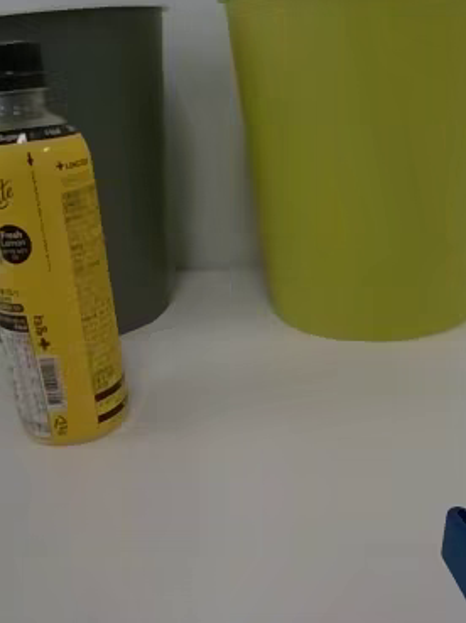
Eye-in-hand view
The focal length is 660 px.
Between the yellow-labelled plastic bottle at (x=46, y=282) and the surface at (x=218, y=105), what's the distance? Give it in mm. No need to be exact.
326
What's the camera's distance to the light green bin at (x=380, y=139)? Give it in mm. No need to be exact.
403
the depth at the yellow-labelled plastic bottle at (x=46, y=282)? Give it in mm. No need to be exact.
324
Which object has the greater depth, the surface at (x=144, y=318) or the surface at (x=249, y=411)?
surface at (x=144, y=318)
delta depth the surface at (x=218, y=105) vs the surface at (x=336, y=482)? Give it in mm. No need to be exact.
277
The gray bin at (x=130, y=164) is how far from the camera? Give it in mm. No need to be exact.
471
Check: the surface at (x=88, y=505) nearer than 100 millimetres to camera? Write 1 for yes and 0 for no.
0
